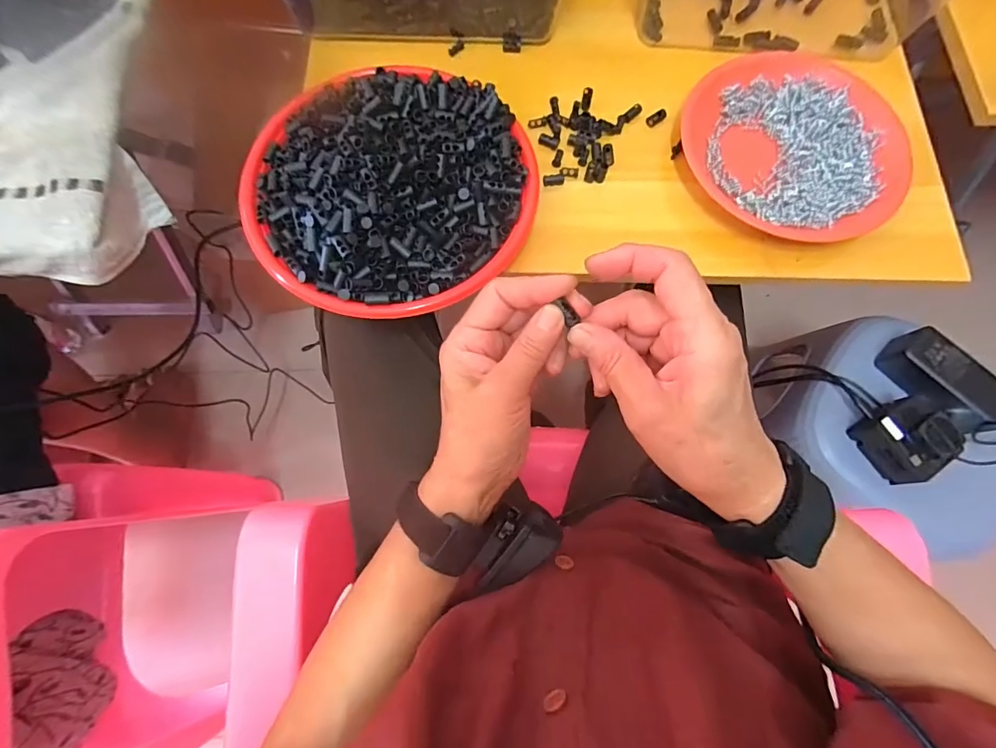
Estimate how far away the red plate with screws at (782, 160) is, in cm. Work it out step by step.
Opposite edges: (680, 144), (910, 144)
Physical size ≈ 20.4 cm
Apparent size = 910 - 680 = 230 px
Focal length ≈ 460 px
Distance from the camera = focal length × physical size / apparent size = 460 × 20.4 / 230 = 40.8 cm
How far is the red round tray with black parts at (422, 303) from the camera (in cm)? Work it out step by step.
Opposite edges: (237, 192), (540, 192)
Physical size ≈ 24.7 cm
Apparent size = 540 - 237 = 303 px
Distance from the camera = focal length × physical size / apparent size = 460 × 24.7 / 303 = 37.5 cm
